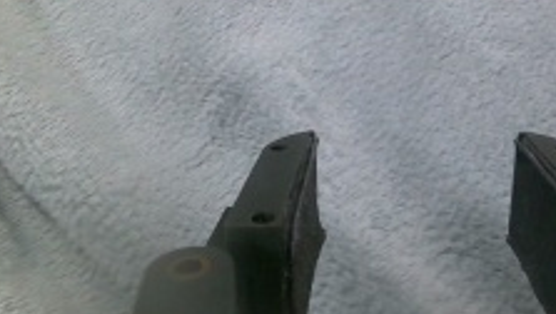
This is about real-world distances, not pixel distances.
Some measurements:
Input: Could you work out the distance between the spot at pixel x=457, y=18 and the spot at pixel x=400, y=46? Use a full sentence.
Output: Measured in 3D, the distance from the spot at pixel x=457, y=18 to the spot at pixel x=400, y=46 is 2.0cm.
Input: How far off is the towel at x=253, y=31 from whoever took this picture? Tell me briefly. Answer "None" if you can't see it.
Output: The depth of the towel at x=253, y=31 is 18.8cm.
